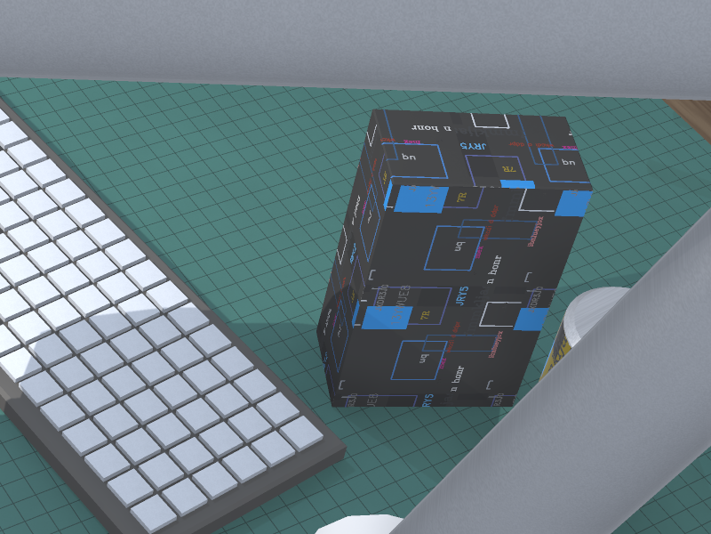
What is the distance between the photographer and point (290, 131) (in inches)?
44.87

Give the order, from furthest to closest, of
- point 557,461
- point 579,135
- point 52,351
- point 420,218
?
1. point 579,135
2. point 52,351
3. point 420,218
4. point 557,461

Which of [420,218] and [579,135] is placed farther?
[579,135]

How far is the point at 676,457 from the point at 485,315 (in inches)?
13.63

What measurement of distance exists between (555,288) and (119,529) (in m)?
0.25

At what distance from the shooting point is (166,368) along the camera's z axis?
0.96 metres

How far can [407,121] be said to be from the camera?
0.91 metres

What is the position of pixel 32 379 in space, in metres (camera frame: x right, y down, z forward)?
(-0.164, 0.057, 0.933)

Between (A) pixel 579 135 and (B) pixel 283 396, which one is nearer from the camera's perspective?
(B) pixel 283 396

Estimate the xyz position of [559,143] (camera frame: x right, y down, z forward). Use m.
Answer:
(0.102, -0.061, 0.917)

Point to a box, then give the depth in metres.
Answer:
[449,257], 0.914 metres

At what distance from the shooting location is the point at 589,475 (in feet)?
2.02

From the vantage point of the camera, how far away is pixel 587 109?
1214mm

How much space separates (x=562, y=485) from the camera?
0.62 m

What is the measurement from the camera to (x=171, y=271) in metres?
1.01

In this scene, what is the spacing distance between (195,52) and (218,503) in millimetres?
407

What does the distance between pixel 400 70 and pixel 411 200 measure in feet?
1.16

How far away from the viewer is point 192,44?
536mm
